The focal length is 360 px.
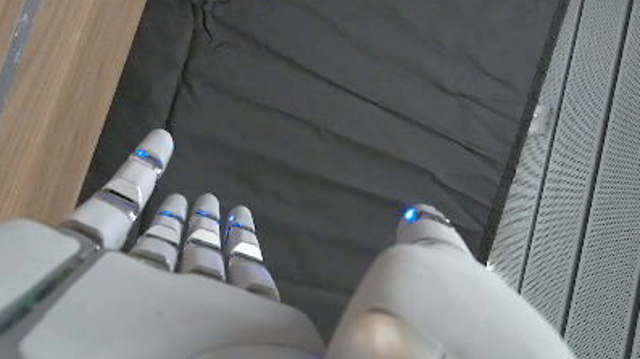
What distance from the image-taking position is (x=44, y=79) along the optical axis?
0.264 meters

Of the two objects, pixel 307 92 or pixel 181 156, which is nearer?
pixel 181 156

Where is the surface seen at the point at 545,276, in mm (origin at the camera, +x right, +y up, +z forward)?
(842, -342, 1481)

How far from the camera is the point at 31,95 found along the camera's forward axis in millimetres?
251

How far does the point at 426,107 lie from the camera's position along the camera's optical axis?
0.813 metres

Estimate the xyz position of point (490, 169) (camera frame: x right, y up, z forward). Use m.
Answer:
(0.383, 0.020, 0.882)

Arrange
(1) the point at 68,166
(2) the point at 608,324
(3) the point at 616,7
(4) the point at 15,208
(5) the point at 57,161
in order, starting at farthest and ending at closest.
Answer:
(3) the point at 616,7 → (2) the point at 608,324 → (1) the point at 68,166 → (5) the point at 57,161 → (4) the point at 15,208

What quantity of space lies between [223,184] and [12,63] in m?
0.416

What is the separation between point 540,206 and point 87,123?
5.509ft

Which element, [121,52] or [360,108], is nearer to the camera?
[121,52]

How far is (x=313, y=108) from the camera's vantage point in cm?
70.1

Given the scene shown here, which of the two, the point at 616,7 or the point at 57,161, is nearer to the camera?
the point at 57,161

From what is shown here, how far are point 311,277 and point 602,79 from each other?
1.482 m

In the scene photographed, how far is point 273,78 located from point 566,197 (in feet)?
4.426

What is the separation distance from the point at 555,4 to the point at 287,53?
67.7 cm

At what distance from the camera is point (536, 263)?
1525 millimetres

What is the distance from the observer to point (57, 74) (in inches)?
11.11

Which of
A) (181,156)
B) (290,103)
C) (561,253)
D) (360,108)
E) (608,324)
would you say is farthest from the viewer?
(561,253)

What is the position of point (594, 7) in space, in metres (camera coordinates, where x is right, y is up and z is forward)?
(1.141, 0.675, 1.701)

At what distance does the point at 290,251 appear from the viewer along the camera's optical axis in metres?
0.688

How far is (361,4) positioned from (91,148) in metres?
0.572

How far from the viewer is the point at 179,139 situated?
58.3 centimetres

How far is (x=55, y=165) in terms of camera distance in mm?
334
